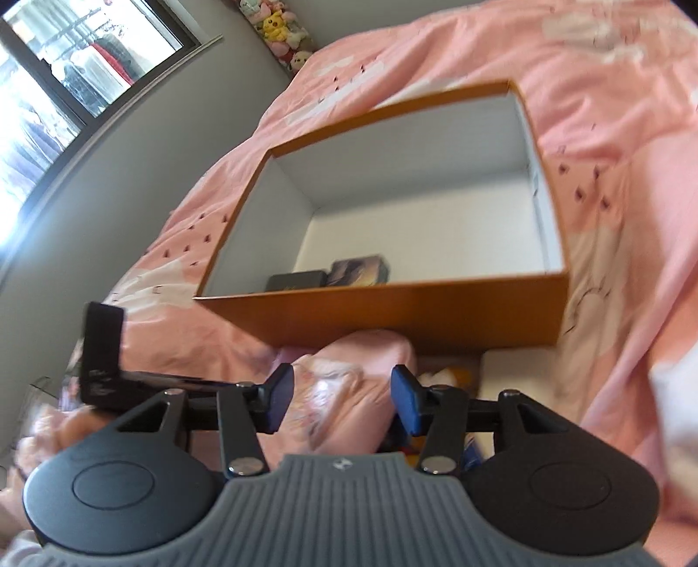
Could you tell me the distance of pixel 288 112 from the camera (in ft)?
2.347

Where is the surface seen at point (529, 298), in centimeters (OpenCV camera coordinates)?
(10.2, 0.3, 15.9)

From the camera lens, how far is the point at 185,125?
132.4 cm

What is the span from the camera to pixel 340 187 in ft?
1.335

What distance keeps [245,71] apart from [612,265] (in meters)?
2.023

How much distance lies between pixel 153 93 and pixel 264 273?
4.814 feet

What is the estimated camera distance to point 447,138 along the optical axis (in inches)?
11.95

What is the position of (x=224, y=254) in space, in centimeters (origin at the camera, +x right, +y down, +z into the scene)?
(-12.0, -3.9, 31.6)

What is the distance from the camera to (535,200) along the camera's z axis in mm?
277

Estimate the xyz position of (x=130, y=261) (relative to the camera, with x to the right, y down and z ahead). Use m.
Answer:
(-0.921, -0.137, 1.199)

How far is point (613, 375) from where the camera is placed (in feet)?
0.433

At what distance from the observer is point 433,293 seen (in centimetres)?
17.6

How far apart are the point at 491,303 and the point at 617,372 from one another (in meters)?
0.088

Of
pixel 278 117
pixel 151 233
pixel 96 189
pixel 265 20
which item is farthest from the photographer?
pixel 265 20

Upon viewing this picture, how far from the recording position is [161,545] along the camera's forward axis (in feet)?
0.108

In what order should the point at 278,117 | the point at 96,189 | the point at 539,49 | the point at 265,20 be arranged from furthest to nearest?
the point at 265,20, the point at 96,189, the point at 278,117, the point at 539,49

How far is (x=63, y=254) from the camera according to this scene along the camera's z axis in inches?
37.26

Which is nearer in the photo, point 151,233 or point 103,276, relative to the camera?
point 103,276

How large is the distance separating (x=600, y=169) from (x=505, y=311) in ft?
0.711

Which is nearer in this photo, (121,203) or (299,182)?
(299,182)

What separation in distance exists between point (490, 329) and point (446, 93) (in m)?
0.221

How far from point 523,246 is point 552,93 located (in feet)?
0.745

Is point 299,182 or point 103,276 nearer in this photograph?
point 299,182
